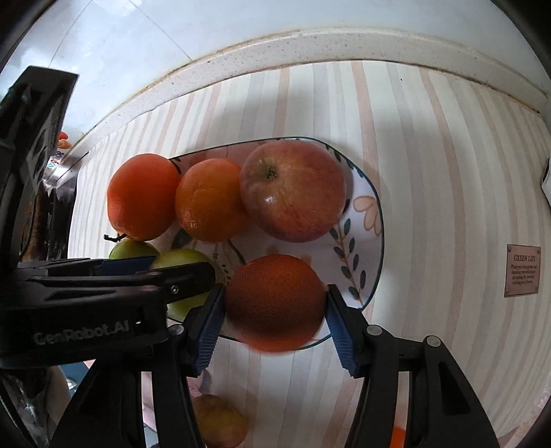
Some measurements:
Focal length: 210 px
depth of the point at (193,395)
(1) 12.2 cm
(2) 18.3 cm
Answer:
2
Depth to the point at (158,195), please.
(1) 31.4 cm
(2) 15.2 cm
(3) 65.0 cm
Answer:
2
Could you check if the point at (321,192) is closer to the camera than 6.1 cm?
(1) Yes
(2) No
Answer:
2
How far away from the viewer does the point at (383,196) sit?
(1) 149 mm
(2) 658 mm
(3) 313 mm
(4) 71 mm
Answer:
1
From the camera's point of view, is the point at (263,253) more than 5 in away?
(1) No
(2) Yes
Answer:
2
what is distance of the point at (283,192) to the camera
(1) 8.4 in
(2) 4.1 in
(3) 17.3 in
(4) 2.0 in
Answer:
2
